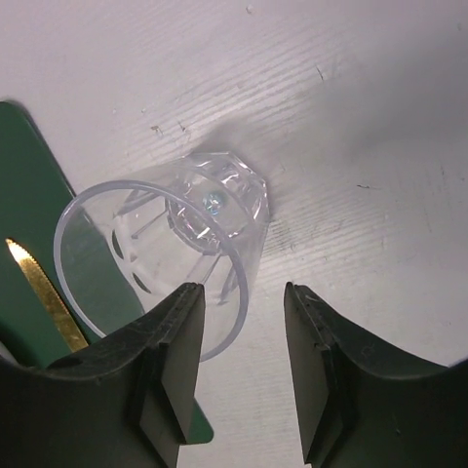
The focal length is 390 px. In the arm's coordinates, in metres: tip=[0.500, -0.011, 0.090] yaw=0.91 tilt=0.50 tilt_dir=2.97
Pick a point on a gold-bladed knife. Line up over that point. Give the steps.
Gold-bladed knife: pixel (34, 273)
Where the gripper would land: (274, 208)
Error right in the picture ≈ -0.182 m
Error up in the picture ≈ -0.071 m
Picture right, in the arm's axes = (cos(yaw), sin(yaw)) = (cos(0.91), sin(0.91)) = (0.614, 0.790)
Picture up, in the arm's axes = (-sin(yaw), cos(yaw)) = (-0.790, 0.614)
Move = error right × picture right + error up × picture up = -0.182 × (0.614, 0.790) + (-0.071) × (-0.790, 0.614) = (-0.056, -0.187) m
New position = tip + move = (0.500, -0.011) + (-0.056, -0.187) = (0.444, -0.198) m
Distance to move = √((-0.056)² + (-0.187)²) = 0.195 m
Lined up before moving (within 0.02 m)? 0.195 ≥ 0.02, so no
